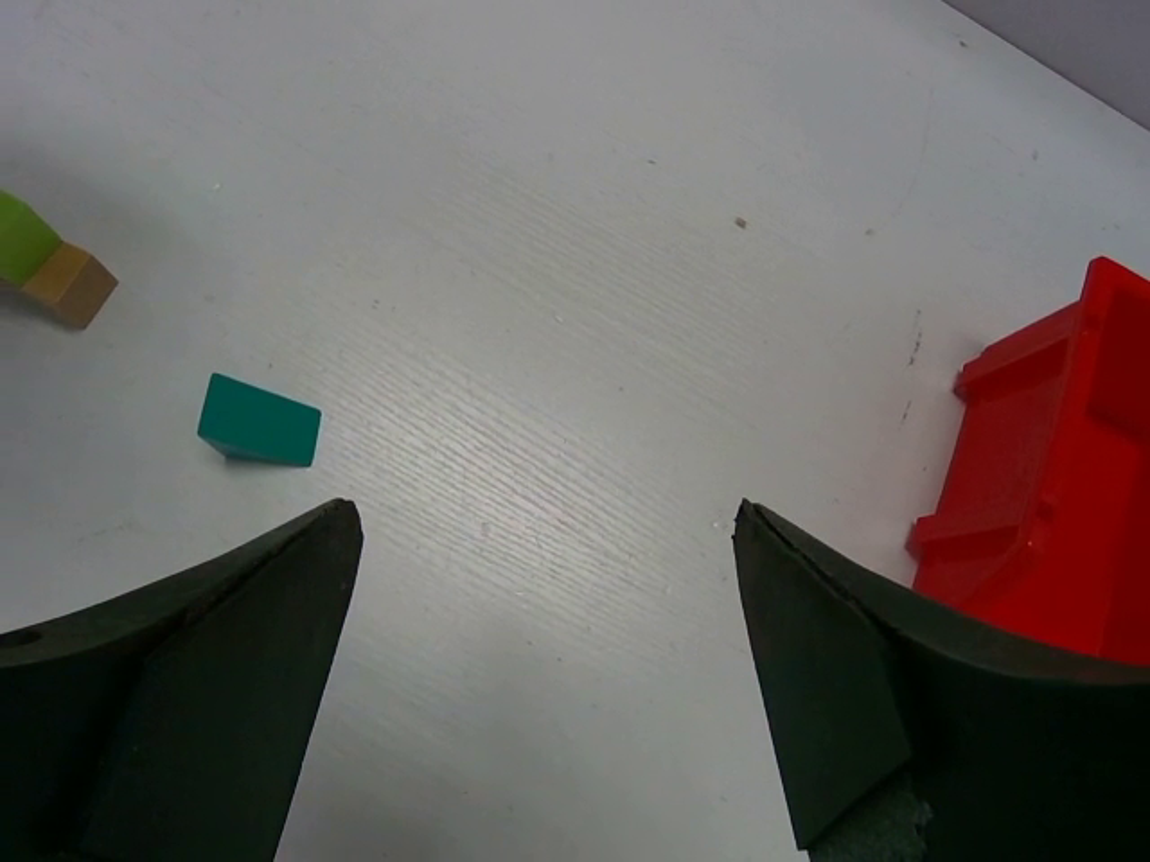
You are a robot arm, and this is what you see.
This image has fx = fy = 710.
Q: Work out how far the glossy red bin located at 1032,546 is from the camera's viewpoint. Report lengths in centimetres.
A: 25.6 centimetres
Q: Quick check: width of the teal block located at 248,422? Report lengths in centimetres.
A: 2.8 centimetres
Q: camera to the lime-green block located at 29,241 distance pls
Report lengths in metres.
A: 0.261 metres
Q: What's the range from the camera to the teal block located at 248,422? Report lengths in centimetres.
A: 27.2 centimetres
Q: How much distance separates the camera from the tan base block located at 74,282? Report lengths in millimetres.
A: 274 millimetres
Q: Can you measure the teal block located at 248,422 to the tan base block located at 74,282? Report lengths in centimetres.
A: 8.9 centimetres
